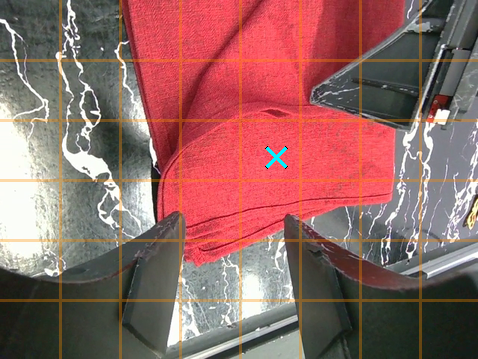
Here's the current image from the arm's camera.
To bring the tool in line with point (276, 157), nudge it right.
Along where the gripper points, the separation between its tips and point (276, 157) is 105 millimeters.
